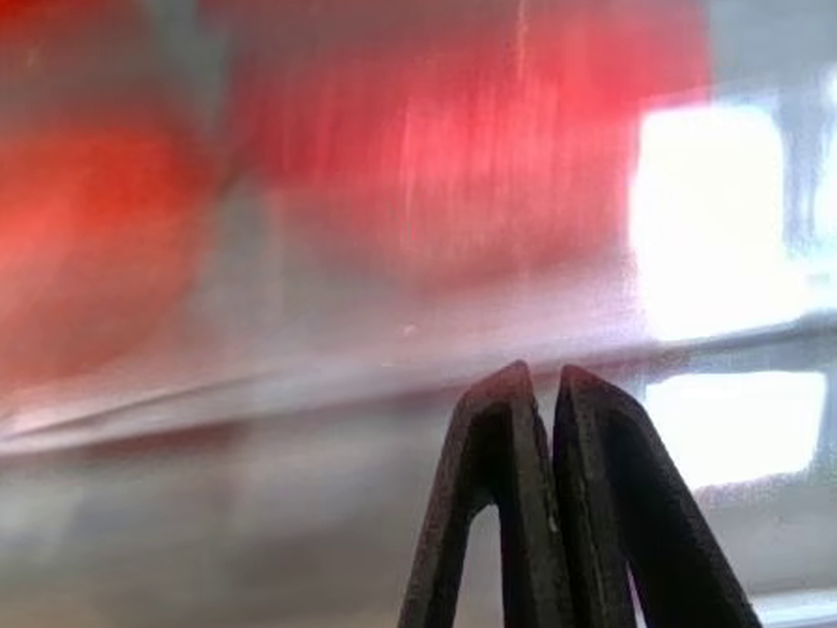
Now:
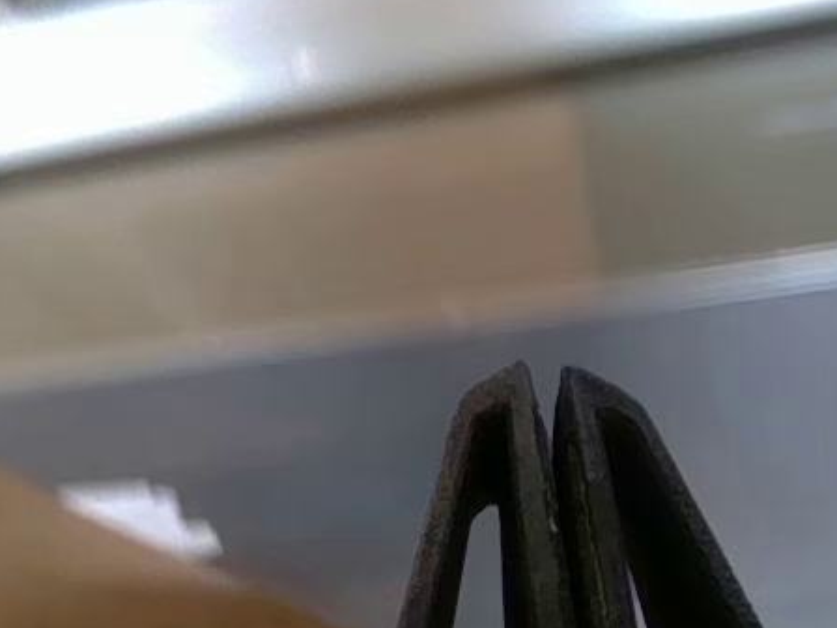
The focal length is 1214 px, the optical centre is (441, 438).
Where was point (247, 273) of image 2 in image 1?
[102, 600]
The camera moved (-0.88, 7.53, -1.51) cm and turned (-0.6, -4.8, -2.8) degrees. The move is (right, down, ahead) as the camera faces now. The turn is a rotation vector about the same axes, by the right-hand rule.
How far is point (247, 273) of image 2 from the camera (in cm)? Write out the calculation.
Match in image 1: (102, 600)
Lens distortion: small
Corrected for the turn = (102, 600) rotated by (0.6, 4.8, 2.8) degrees = (203, 570)
Shift in y = 570 − 273 = 297 px
Pixels from centre = 570 − 438 = 132 px
Depth = (focal length × move down − pixels from centre × move ahead) / shift = (1214 × 7.53 − 132 × (-1.51)) / 297 = (9141.42 − (-199.32)) / 297 = 9340.74 / 297 = 31.5 cm
